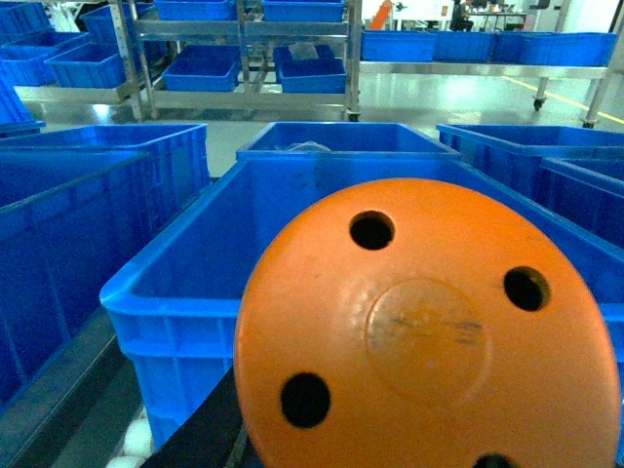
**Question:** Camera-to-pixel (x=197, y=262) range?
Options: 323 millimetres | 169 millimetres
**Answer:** 323 millimetres

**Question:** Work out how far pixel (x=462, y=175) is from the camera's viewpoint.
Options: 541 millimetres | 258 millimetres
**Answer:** 541 millimetres

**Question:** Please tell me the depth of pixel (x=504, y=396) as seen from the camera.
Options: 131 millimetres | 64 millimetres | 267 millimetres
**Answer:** 64 millimetres

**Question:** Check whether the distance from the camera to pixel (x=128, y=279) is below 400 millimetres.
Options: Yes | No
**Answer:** Yes

